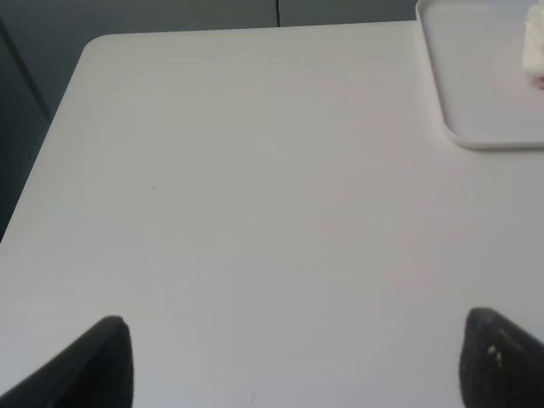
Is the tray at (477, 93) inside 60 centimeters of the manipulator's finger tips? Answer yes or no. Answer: Yes.
